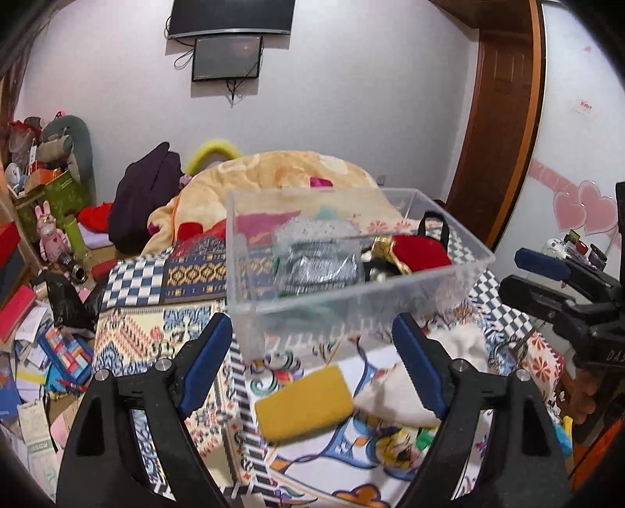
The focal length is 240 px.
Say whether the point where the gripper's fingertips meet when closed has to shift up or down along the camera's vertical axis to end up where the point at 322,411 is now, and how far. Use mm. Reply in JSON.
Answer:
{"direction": "down", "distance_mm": 65}

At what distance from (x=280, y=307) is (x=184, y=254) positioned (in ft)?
0.941

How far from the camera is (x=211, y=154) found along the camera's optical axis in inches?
52.45

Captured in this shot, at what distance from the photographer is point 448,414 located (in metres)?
0.049

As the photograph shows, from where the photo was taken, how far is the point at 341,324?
181 mm

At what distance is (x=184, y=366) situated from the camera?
0.222 ft

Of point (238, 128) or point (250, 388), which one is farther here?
point (238, 128)

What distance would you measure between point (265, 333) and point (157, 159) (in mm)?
889

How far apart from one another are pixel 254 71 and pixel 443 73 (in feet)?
5.231

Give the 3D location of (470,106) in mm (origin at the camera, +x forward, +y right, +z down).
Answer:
(1601, 1504, -1400)

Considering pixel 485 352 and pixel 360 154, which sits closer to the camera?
pixel 485 352

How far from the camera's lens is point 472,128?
167.7 centimetres

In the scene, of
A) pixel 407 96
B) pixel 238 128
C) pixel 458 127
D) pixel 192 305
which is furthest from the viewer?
pixel 458 127

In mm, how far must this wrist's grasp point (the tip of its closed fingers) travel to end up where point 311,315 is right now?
26

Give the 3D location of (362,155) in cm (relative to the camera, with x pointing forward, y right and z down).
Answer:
(171.6, 37.6, -74.9)

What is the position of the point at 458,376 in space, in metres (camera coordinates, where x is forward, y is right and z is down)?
(0.063, 0.049, 0.042)

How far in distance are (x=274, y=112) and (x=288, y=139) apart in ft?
0.718

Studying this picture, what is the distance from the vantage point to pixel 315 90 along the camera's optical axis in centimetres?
131.1

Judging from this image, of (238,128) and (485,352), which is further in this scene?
(238,128)

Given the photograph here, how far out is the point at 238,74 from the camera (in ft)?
3.425

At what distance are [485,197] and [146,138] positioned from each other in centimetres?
263.9

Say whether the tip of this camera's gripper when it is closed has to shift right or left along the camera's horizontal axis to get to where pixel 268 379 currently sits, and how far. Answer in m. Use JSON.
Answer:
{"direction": "left", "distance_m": 0.035}

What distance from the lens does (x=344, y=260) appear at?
21.4cm

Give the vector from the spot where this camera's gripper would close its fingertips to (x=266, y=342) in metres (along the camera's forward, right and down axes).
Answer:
(0.034, -0.034, 0.031)

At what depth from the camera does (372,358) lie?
192 mm

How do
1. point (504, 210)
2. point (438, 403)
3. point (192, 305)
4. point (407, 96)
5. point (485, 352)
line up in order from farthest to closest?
point (407, 96), point (504, 210), point (192, 305), point (485, 352), point (438, 403)

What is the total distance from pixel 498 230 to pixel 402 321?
1474mm
